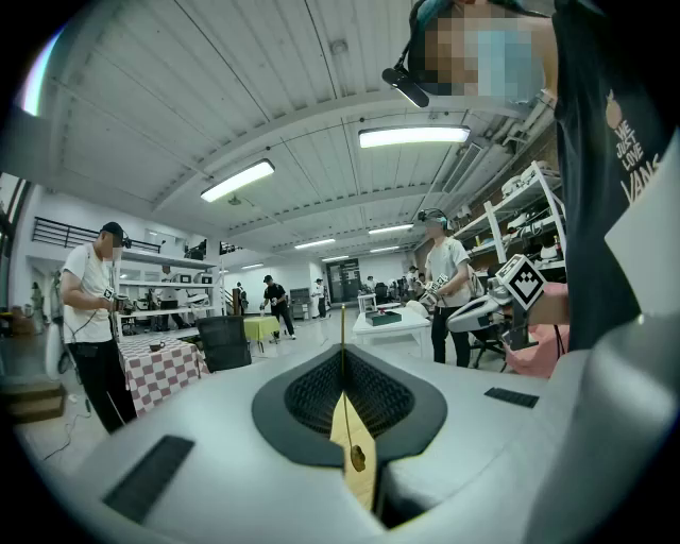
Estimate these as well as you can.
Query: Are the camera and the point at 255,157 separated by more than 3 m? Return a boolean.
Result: false
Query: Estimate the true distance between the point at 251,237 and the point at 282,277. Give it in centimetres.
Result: approximately 161.7 cm
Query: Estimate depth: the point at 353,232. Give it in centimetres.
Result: approximately 514.5 cm
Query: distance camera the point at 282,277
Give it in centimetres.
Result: approximately 513.9 cm
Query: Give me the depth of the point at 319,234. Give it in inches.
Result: approximately 203.8 in
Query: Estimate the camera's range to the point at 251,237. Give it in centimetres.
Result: approximately 450.2 cm
